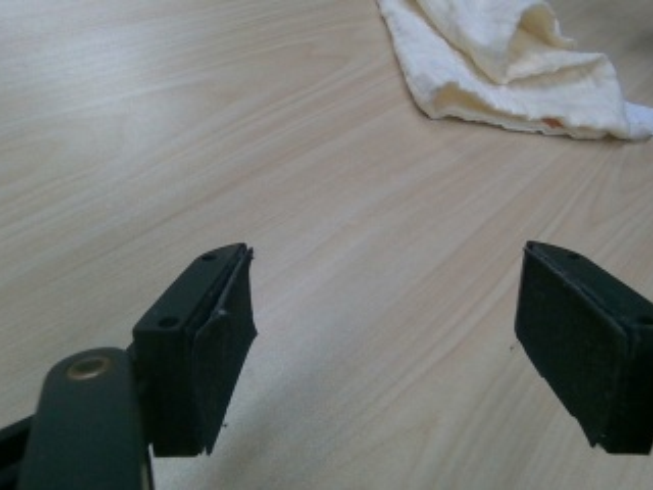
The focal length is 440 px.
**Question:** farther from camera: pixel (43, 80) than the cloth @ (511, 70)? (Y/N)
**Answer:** N

